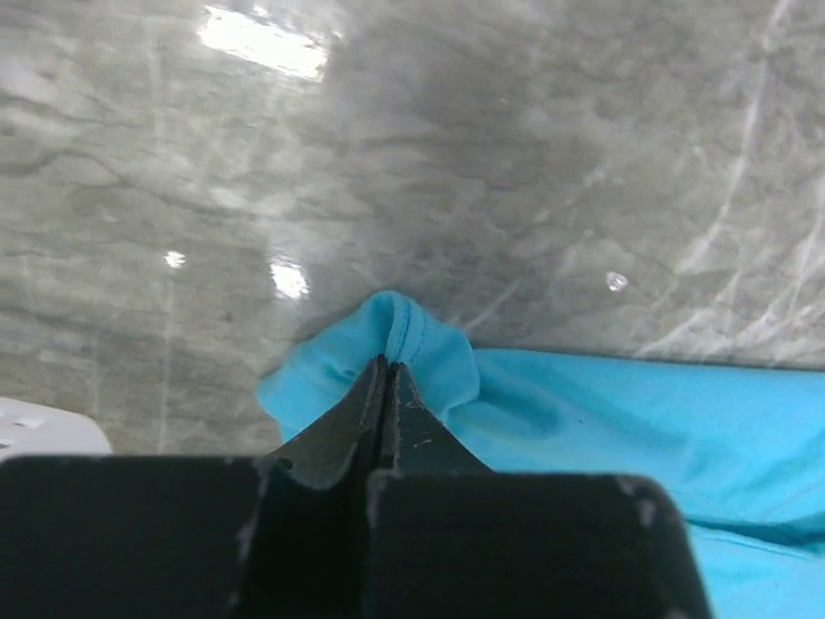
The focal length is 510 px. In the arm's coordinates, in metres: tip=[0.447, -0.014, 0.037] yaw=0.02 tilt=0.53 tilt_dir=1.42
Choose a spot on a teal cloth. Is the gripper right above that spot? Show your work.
Teal cloth: at (731, 437)
Going straight down, the gripper lands at: (388, 351)
Offset right in the image ≈ 0.132 m
Offset up in the image ≈ -0.043 m
Image right, in the arm's axes = (cos(yaw), sin(yaw)) = (cos(0.02), sin(0.02)) = (1.000, 0.020)
Image up, in the arm's axes = (-sin(yaw), cos(yaw)) = (-0.020, 1.000)
Move = offset right · image right + offset up · image up = 0.132 · (1.000, 0.020) + (-0.043) · (-0.020, 1.000) = (0.133, -0.040) m
Target = tip + move = (0.447, -0.014) + (0.133, -0.040) = (0.580, -0.054) m
Distance to move = √(0.133² + (-0.040)²) = 0.139 m
Lined up (within 0.02 m)? 0.139 ≥ 0.02, so no
